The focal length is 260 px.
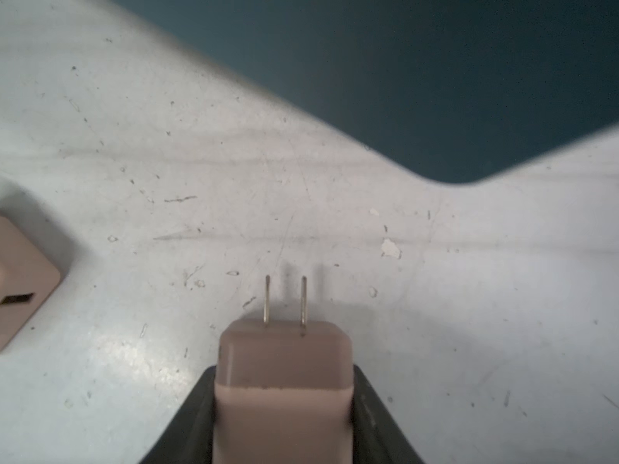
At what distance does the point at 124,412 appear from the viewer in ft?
0.29

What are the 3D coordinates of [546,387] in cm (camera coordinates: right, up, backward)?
(9.1, -5.6, -11.1)

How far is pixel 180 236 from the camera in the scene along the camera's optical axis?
3.95 inches

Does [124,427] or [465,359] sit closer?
[124,427]

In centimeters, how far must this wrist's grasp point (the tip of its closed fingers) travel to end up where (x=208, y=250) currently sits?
5.5

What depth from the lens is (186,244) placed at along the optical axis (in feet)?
0.33

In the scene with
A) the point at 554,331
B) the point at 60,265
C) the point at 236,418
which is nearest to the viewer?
the point at 236,418

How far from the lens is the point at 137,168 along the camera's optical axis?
4.02 inches

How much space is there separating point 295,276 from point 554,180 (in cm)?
12.2

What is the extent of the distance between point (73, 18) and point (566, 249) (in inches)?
9.43

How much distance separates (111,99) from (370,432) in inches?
5.86

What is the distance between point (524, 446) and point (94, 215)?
18.5cm

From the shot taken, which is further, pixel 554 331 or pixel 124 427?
pixel 554 331

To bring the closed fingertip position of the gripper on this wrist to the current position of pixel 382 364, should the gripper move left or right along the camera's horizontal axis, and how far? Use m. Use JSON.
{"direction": "right", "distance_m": 0.036}

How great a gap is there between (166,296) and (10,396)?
63mm

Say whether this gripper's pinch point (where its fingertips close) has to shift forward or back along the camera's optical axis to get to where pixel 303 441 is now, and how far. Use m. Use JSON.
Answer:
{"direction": "back", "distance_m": 0.022}

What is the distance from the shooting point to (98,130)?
102 millimetres

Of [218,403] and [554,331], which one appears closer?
[218,403]

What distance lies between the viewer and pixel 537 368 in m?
0.11

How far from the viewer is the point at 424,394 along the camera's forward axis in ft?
0.34

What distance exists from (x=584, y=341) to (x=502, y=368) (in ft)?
0.12

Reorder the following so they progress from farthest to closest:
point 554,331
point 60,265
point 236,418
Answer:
point 554,331 > point 60,265 > point 236,418

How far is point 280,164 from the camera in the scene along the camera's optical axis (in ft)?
0.36

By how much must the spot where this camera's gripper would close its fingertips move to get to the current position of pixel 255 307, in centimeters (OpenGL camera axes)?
(-1.2, 2.3, -0.6)

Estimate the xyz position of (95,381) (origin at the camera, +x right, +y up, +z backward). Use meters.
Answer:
(-0.079, -0.052, -0.088)

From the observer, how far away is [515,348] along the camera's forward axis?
11.2 cm

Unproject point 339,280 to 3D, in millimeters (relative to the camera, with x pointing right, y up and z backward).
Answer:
(11, -18, -107)
